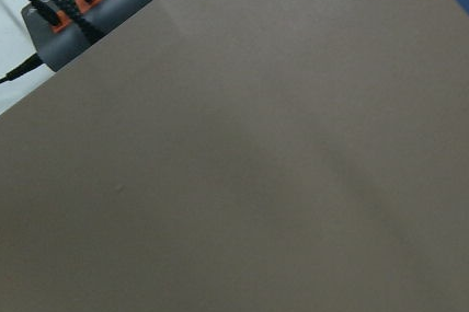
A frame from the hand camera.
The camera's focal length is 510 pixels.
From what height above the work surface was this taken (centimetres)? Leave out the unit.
27.5

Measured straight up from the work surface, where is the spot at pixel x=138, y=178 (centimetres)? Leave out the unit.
0.0

